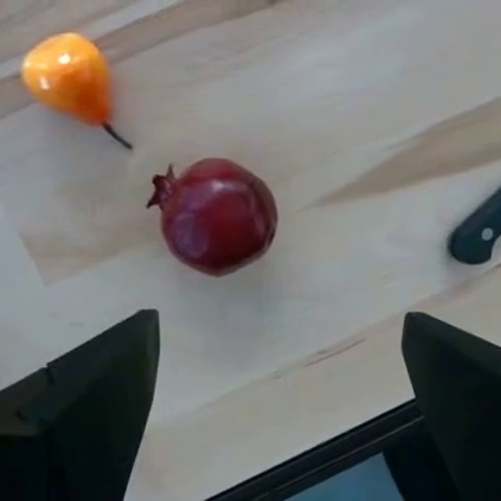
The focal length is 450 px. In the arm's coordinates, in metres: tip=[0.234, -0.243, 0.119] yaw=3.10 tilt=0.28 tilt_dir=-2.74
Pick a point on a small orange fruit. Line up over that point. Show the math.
Small orange fruit: pixel (68, 77)
Spot straight below the gripper: (220, 264)
Gap right in the picture ≈ -0.052 m
Gap up in the picture ≈ 0.070 m
Picture right, in the arm's axes = (cos(yaw), sin(yaw)) = (cos(3.10), sin(3.10)) = (-0.999, 0.042)
Picture up, in the arm's axes = (-sin(yaw), cos(yaw)) = (-0.042, -0.999)
Move = gap right × picture right + gap up × picture up = -0.052 × (-0.999, 0.042) + 0.070 × (-0.042, -0.999) = (0.049, -0.072) m
New position = tip + move = (0.234, -0.243) + (0.049, -0.072) = (0.283, -0.315) m
Length of the move = √(0.049² + (-0.072)²) = 0.087 m
Lined up to begin with (within 0.02 m)? 0.087 ≥ 0.02, so no
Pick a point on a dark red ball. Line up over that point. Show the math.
Dark red ball: pixel (216, 216)
Spot straight below the gripper: (220, 264)
Gap right in the picture ≈ -0.002 m
Gap up in the picture ≈ 0.018 m
Picture right, in the arm's axes = (cos(yaw), sin(yaw)) = (cos(3.10), sin(3.10)) = (-0.999, 0.042)
Picture up, in the arm's axes = (-sin(yaw), cos(yaw)) = (-0.042, -0.999)
Move = gap right × picture right + gap up × picture up = -0.002 × (-0.999, 0.042) + 0.018 × (-0.042, -0.999) = (0.001, -0.018) m
New position = tip + move = (0.234, -0.243) + (0.001, -0.018) = (0.235, -0.261) m
Length of the move = √(0.001² + (-0.018)²) = 0.018 m
Lined up to begin with (within 0.02 m)? 0.018 < 0.02, so yes
